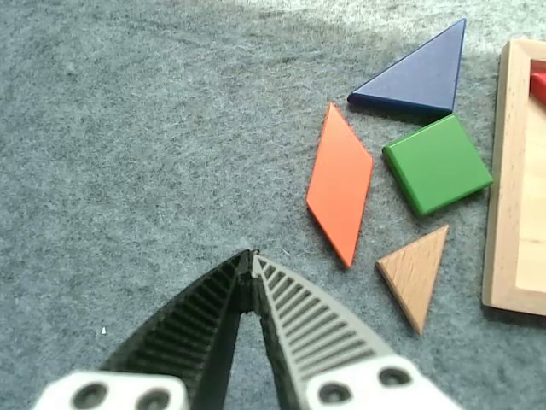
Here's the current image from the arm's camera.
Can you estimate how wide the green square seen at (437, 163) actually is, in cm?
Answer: 3.6
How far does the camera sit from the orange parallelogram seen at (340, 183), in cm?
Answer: 17.1
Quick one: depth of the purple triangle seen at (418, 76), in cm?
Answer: 17.6
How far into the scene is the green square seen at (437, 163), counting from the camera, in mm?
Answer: 170
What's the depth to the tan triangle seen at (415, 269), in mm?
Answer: 164
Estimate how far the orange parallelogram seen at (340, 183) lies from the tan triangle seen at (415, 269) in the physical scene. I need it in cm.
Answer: 4.8
